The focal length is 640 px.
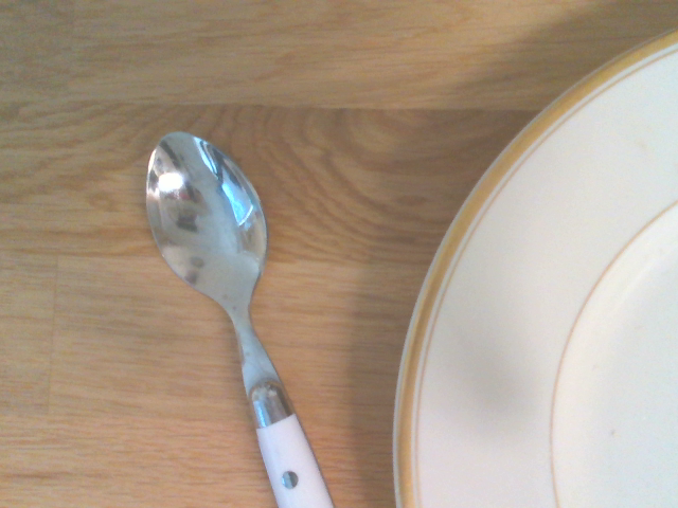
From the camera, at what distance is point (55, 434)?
20.2cm

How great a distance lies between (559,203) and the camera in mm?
179

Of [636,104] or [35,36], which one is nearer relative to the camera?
[636,104]

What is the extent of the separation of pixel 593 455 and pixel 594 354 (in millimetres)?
29

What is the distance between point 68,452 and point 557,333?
0.152 m

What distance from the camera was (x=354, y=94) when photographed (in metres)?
0.207

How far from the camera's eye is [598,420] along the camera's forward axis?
188 millimetres

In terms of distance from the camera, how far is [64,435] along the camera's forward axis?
0.661ft

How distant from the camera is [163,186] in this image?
0.196m

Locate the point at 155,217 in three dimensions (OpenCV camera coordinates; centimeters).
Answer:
(-5.7, -0.9, 19.8)

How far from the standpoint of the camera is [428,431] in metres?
0.175

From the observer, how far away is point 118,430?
20.1 cm

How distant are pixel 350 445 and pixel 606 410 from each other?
0.076m

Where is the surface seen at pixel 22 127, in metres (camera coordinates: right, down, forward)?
(-0.103, -0.039, 0.210)

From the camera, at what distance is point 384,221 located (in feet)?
0.669

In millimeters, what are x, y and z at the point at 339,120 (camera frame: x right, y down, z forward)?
(0, -41, 207)

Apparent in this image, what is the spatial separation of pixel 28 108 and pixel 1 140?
1.3 cm

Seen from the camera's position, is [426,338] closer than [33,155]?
Yes

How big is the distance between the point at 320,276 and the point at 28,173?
0.100 metres

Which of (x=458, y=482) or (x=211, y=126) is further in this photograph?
(x=211, y=126)
